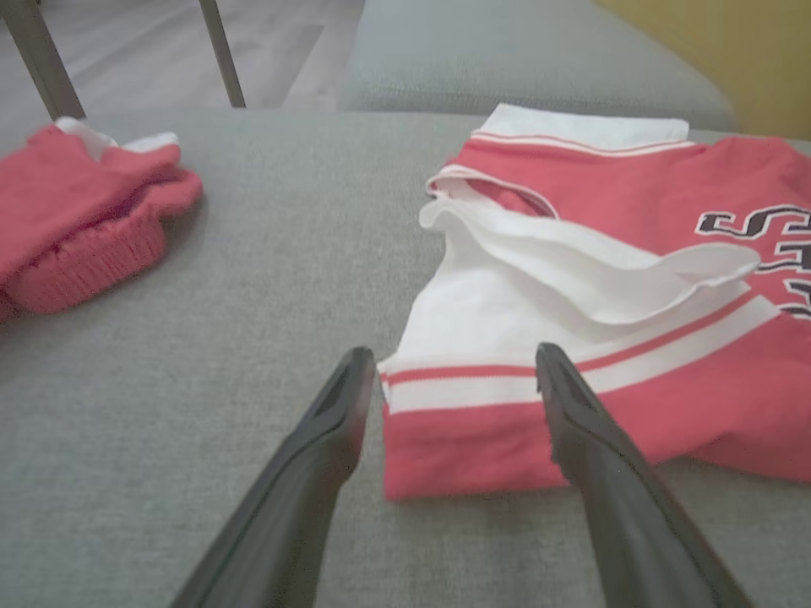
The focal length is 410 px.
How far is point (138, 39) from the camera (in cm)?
161.0
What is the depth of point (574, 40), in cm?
59.2
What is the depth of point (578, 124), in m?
0.30
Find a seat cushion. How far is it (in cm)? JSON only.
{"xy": [458, 56], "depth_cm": 52.4}
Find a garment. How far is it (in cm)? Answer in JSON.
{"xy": [37, 229], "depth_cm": 15.1}
